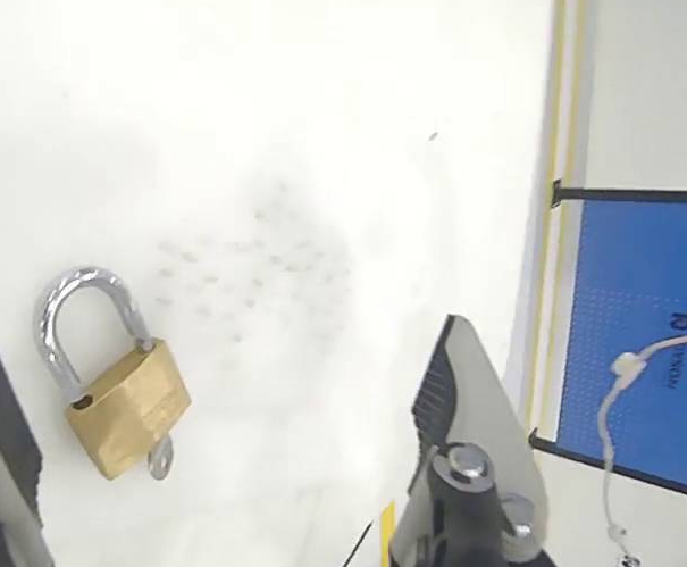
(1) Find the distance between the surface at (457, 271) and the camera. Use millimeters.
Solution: 452
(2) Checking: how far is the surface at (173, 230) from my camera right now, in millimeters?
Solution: 207
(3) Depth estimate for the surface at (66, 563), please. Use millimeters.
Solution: 188
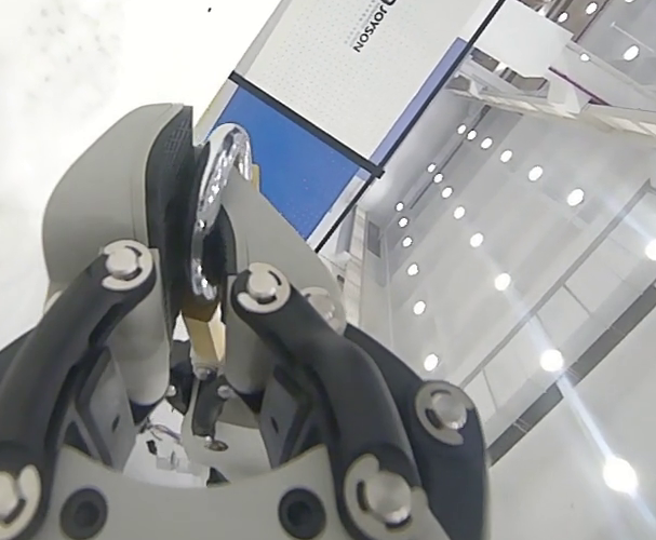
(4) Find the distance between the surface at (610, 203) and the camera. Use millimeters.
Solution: 9866
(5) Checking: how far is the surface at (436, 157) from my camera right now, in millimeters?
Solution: 11466
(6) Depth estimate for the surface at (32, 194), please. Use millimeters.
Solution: 356
